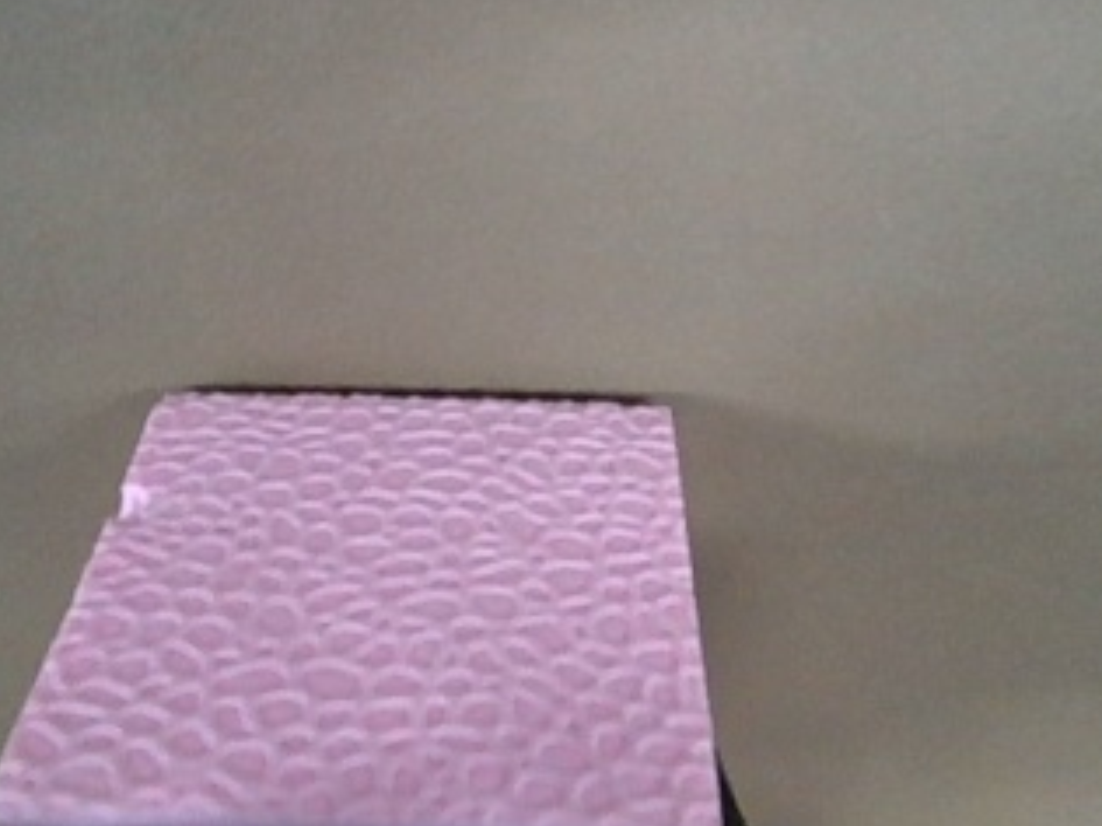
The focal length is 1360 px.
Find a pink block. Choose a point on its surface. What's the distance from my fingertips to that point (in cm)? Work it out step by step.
Where the fingertips would meet: pixel (402, 750), depth ~ 16.4 cm
Pink block: pixel (355, 796), depth ~ 10.8 cm
Forward = object depth - fingertip depth = 10.8 - 16.4 = -5.6 cm
Right of the fingertips ~ 0.0 cm
Down from the fingertips ~ -1.7 cm
Distance = sqrt(forward**2 + right**2 + down**2) = sqrt((-5.6)**2 + 0.0**2 + (-1.7)**2) = 5.9 cm
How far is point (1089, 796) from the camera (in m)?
0.191
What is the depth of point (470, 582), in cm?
13.0
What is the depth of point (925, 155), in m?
0.148
